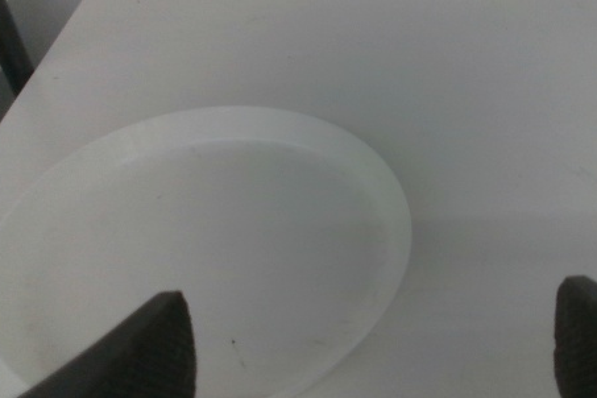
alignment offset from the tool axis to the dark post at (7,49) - Left 23.6 cm; up 0.1 cm.
